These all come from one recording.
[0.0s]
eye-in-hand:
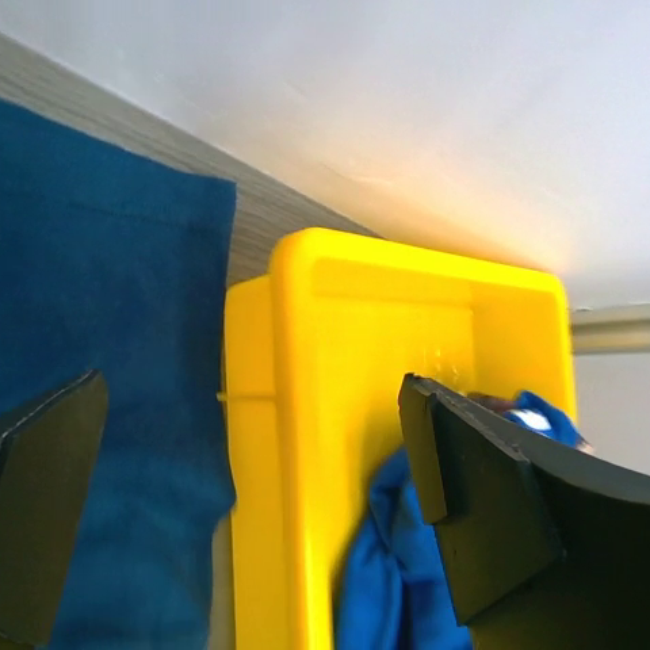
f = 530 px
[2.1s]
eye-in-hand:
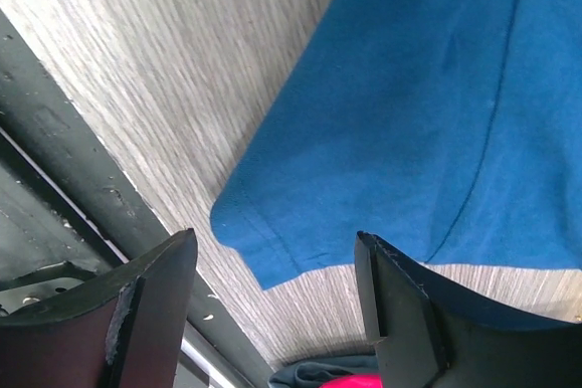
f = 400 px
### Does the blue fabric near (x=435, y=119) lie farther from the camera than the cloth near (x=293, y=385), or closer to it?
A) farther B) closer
B

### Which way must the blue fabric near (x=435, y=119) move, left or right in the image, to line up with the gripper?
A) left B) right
A

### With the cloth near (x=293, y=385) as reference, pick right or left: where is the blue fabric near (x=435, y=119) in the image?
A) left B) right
B

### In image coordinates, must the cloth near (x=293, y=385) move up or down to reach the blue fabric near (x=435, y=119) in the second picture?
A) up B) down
A

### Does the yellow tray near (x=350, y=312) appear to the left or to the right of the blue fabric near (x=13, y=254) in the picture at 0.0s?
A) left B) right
B

